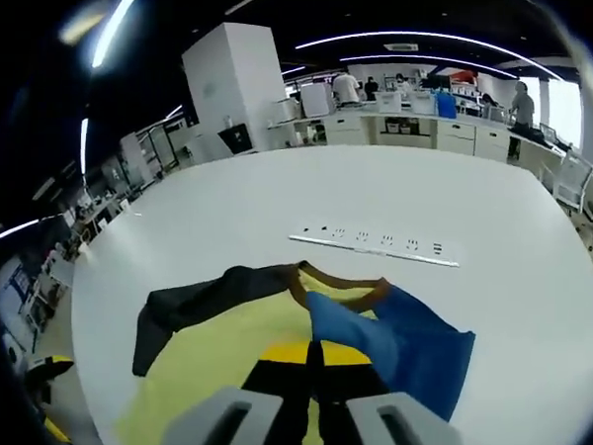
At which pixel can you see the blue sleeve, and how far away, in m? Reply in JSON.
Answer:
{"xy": [408, 343], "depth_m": 0.169}

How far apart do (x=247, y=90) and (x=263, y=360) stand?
2892 millimetres

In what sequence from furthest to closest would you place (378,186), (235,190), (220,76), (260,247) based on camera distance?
(220,76) → (235,190) → (378,186) → (260,247)

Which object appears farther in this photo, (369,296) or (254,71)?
(254,71)

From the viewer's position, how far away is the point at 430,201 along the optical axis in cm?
37.8

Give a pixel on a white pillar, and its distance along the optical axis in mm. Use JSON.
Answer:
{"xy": [240, 84], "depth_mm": 2152}

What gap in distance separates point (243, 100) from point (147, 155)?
451.7cm

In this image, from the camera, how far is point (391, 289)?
0.232 metres

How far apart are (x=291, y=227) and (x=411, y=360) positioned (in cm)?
31.5

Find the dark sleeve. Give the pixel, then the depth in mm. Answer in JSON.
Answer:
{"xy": [201, 299], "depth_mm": 290}

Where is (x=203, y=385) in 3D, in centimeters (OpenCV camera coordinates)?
(-11.9, 19.1, 17.6)

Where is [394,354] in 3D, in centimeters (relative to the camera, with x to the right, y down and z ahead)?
(9.7, 13.0, 15.9)

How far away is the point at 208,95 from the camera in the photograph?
237.7 cm

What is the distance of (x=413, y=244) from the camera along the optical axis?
0.292 metres

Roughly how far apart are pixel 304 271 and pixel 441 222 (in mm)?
266

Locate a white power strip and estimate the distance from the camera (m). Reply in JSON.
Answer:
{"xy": [379, 244], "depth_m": 0.313}

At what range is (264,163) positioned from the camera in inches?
34.23

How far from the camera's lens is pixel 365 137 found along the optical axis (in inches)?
78.95

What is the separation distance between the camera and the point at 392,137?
12.027 feet

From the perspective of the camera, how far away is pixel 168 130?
16.728 feet

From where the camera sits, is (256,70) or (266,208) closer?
(266,208)
